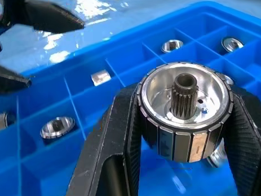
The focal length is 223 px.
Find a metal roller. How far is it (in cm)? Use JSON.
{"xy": [182, 108], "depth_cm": 7.6}
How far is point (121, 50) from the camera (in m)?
0.278
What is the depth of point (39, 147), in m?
0.217
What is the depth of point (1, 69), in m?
0.131
